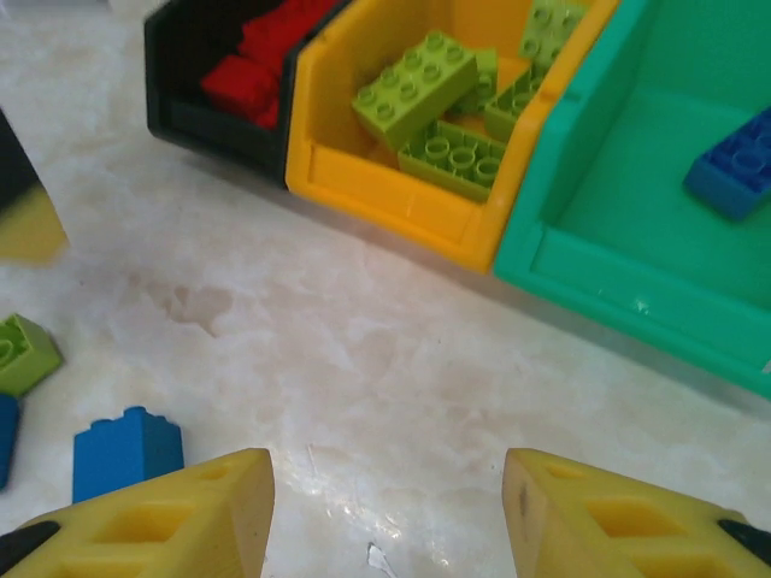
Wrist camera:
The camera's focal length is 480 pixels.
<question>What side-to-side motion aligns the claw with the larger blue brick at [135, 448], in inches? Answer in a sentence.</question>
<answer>The arm's lateral step to align the jaws with the larger blue brick at [135, 448] is 4.1in left.</answer>
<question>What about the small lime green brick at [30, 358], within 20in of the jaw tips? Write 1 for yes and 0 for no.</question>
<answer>1</answer>
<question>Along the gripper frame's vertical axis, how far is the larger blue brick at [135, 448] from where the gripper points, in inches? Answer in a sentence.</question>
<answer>The up/down offset of the larger blue brick at [135, 448] from the tool axis, in the gripper's frame, is 2.8in down.</answer>
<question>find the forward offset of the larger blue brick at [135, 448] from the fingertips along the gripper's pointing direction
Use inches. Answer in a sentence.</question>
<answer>Ignoring sideways offset, the larger blue brick at [135, 448] is ahead of the fingertips along the tool axis by 3.2in.</answer>
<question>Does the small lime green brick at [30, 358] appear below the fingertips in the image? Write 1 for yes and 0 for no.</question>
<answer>0.</answer>
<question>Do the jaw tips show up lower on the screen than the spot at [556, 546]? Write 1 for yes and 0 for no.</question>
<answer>0.</answer>
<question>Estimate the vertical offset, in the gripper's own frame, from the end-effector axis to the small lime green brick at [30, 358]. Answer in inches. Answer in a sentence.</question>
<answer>The up/down offset of the small lime green brick at [30, 358] from the tool axis, in the gripper's frame, is 2.5in down.</answer>
